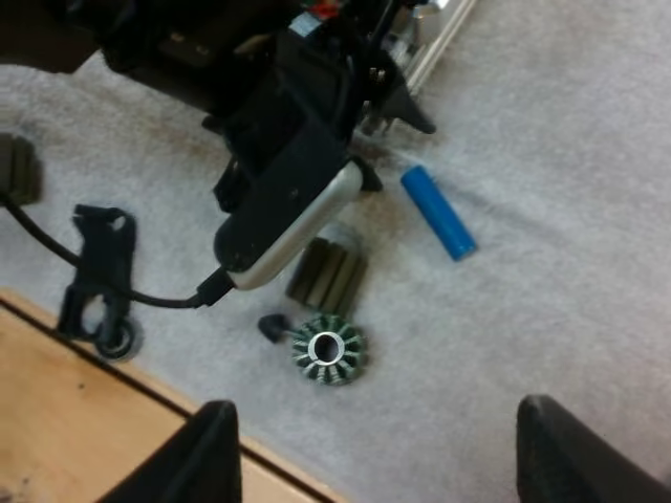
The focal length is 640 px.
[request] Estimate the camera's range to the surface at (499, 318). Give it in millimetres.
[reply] 395 millimeters, roughly.
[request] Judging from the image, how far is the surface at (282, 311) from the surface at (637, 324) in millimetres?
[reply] It comes to 217 millimeters.
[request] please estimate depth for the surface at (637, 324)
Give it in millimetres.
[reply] It's 383 millimeters away.
